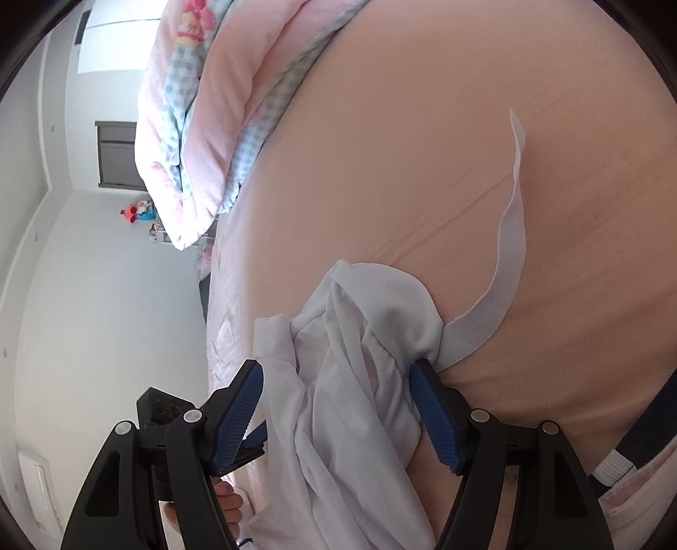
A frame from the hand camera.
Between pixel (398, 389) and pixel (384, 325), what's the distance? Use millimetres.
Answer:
Around 30 millimetres.
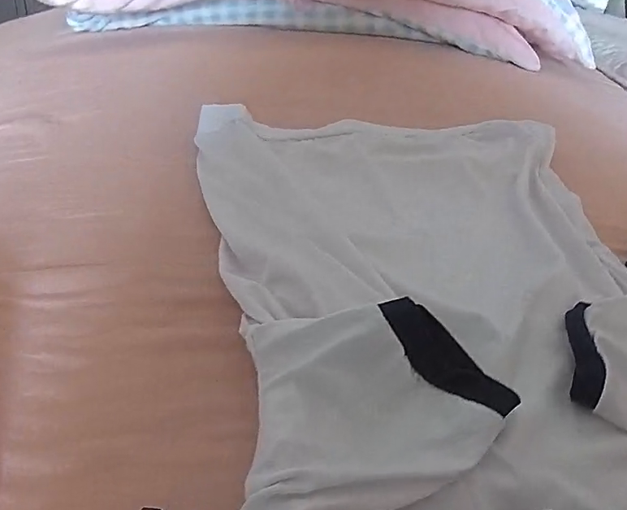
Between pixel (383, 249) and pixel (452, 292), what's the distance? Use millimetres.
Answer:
Around 58 millimetres.
